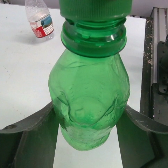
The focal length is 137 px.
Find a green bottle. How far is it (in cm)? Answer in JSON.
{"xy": [89, 80], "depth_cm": 8.0}
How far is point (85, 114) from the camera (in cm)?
8.8
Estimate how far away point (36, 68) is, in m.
0.432
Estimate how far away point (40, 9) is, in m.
0.414
